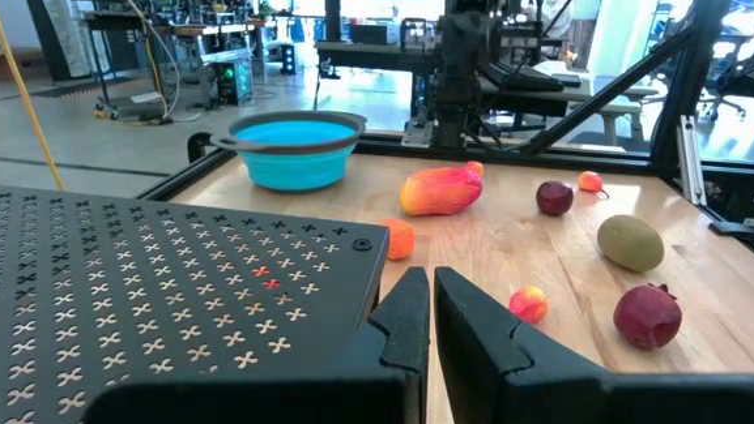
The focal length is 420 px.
> Distance, please: fingertips to the orange ball seen at (403, 235). Tell me briefly.
The fingertips are 32.7 centimetres from the orange ball seen at (403, 235).
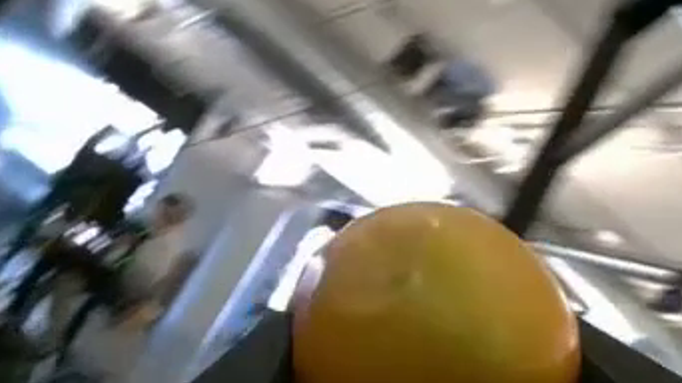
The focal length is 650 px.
> Distance, please: fingertips to the orange ball. Tell me briefly.
The fingertips are 3.1 centimetres from the orange ball.
